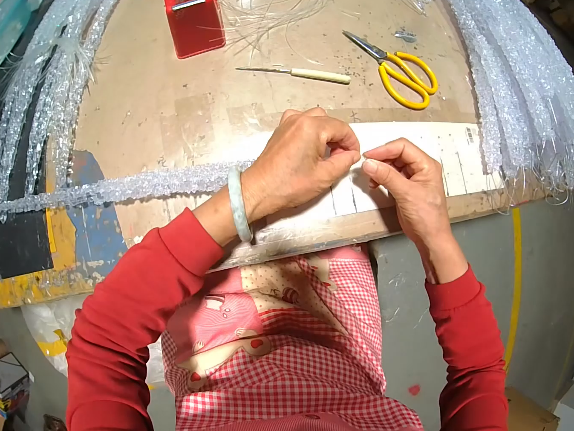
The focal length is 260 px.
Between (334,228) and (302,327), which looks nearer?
(334,228)

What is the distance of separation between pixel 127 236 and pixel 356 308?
0.404 meters

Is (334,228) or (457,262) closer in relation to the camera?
(457,262)

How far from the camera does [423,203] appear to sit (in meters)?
0.236

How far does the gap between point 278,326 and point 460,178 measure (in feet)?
1.185

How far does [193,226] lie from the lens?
21.0cm

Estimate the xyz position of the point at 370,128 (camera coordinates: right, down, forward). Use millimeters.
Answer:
(109, -117, 322)

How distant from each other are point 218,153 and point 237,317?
23.3cm

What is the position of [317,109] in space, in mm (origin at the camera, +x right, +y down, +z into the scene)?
(31, -111, 259)

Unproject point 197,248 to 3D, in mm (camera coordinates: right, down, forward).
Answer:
(-75, 26, 209)

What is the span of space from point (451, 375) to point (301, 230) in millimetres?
294

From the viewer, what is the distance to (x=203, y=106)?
304mm

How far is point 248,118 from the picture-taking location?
1.016 ft

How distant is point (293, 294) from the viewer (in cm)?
45.2

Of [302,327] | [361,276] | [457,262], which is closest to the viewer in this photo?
[457,262]

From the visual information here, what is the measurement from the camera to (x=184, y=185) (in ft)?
0.889

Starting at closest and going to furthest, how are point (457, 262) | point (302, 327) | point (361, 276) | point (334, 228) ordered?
1. point (457, 262)
2. point (334, 228)
3. point (302, 327)
4. point (361, 276)

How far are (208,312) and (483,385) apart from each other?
39.6 centimetres

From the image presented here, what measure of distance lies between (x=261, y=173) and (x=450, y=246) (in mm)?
207

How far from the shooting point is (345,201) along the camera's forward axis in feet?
1.026

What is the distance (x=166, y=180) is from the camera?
0.267 meters

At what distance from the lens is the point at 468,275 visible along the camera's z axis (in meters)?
0.242
